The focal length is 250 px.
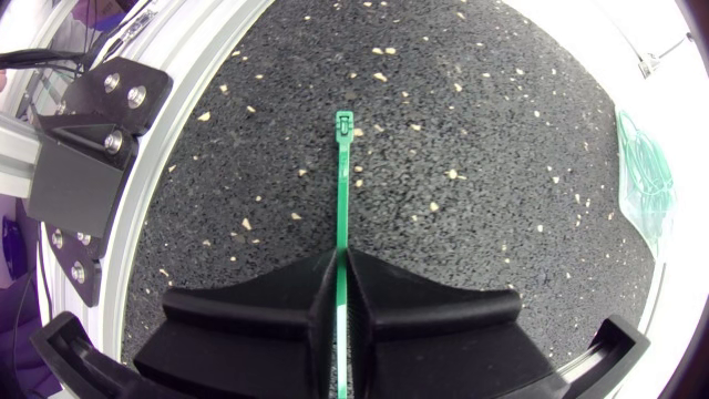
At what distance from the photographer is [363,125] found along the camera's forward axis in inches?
5.23

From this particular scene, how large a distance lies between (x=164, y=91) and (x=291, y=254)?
113 millimetres

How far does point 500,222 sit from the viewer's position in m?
0.127

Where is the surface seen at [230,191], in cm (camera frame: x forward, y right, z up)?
(12.6, -6.1, -0.2)

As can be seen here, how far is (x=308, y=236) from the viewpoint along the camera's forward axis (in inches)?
4.87

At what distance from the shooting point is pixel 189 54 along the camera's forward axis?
4.51 inches

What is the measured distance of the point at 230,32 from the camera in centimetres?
12.9

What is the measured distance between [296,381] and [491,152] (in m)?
0.151

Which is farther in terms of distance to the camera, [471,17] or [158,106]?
[471,17]

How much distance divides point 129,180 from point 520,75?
0.883 ft

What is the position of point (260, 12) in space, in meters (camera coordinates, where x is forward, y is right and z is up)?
(0.143, -0.060, 0.126)

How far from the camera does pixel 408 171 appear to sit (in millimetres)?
130

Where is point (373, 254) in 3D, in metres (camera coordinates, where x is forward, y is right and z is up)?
(0.124, 0.015, -0.034)

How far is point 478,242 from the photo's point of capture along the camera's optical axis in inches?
4.94

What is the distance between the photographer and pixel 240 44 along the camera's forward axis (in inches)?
5.49

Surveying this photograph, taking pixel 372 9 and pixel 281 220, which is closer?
pixel 281 220

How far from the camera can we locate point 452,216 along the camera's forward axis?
0.417 ft

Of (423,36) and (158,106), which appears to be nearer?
(158,106)

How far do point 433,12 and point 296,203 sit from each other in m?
0.170

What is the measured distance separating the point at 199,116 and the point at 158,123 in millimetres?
28

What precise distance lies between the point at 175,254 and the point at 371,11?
204 mm
